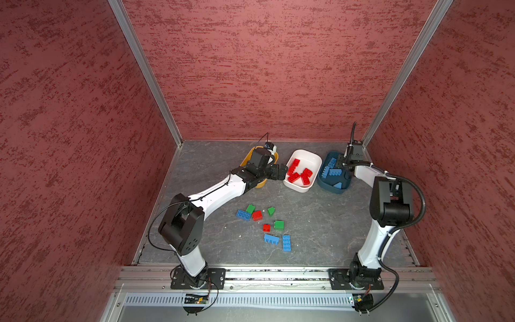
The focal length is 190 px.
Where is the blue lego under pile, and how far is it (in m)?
(245, 216), 0.910 m
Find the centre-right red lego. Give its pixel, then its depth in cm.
(293, 178), 104.4 cm
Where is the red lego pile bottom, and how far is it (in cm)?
(257, 216), 91.8 cm
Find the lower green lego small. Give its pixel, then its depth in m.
(271, 211), 0.916 m
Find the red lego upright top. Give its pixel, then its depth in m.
(307, 173), 1.060 m
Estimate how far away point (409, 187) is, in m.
0.548
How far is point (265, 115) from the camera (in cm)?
111.3
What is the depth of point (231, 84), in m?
0.967
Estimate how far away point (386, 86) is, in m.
0.979
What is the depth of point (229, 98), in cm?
103.5
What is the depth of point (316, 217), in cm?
92.6
